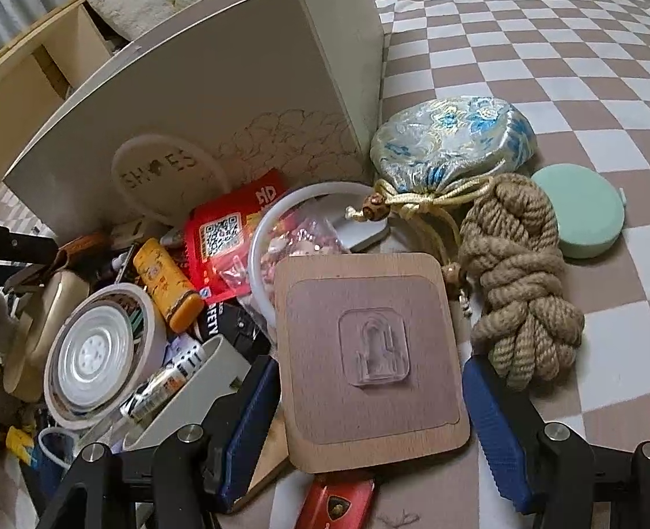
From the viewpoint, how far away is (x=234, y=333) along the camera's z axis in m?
0.16

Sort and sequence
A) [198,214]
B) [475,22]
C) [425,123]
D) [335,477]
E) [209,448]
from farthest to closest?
[475,22], [198,214], [425,123], [335,477], [209,448]

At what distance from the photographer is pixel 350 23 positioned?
178mm

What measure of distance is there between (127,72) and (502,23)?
13.79 inches

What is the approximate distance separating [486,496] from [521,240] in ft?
0.29

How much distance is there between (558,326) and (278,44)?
14.8 cm

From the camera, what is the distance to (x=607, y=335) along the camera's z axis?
10.2 centimetres

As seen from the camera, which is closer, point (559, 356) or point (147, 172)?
point (559, 356)

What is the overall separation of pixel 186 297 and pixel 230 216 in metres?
0.05

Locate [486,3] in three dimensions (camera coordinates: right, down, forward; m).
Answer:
(0.187, -0.329, 0.319)

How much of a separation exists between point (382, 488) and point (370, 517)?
1.2cm

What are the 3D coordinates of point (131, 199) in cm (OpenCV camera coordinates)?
(-13.1, -4.3, 21.0)

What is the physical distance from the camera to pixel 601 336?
0.336 feet

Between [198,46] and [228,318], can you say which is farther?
[228,318]

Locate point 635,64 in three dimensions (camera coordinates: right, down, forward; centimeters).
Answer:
(26.0, -18.0, 18.0)

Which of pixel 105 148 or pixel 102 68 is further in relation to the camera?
pixel 102 68

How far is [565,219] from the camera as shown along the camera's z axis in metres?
0.12

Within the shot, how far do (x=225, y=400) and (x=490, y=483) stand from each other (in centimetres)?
8.9

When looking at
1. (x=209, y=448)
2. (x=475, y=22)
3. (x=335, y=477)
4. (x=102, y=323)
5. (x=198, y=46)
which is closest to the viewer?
(x=209, y=448)

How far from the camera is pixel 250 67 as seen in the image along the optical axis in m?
0.14

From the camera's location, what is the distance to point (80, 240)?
20.9cm

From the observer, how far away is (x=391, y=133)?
0.18m

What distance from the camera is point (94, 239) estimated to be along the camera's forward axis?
21.2 cm
